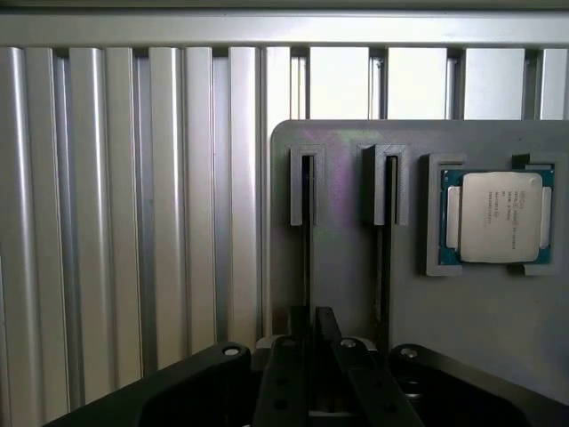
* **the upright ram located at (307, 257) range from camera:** 17 cm.
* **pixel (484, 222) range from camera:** 16 cm.
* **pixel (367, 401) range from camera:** 8 cm.
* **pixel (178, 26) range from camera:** 18 cm.
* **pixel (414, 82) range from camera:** 18 cm.
